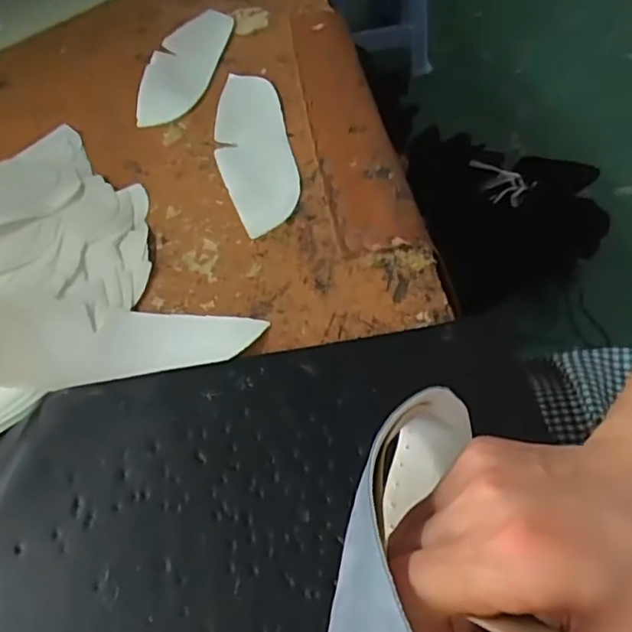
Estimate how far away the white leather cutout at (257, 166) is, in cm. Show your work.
Endpoints: (230, 73), (272, 230)
Real size ≈ 13.0 cm
Apparent size = √((272 - 230)² + (230 - 73)²) = 163 px
Focal length ≈ 600 px
Depth = focal length · real size / apparent size = 600 · 13.0 / 163 = 47.9 cm
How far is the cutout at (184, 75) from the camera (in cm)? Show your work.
Endpoints: (206, 10), (155, 126)
Real size ≈ 11.8 cm
Apparent size = √((206 - 155)² + (126 - 10)²) = 127 px
Depth = focal length · real size / apparent size = 600 · 11.8 / 127 = 55.7 cm
